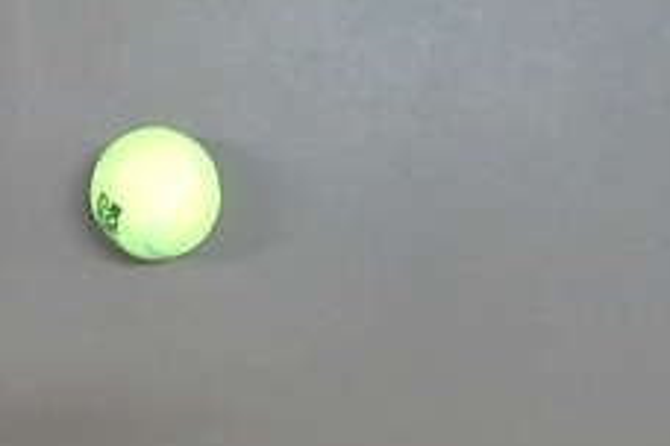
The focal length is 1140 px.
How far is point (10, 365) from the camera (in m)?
0.630
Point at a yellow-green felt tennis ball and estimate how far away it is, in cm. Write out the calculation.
Location: (154, 177)
Edges: (155, 127), (155, 259)
Apparent size = 259 - 127 = 132 px
Real size ≈ 6.7 cm
Distance = focal length × real size / apparent size = 1140 × 6.7 / 132 = 57.9 cm
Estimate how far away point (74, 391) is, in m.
0.633
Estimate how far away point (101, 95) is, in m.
0.618
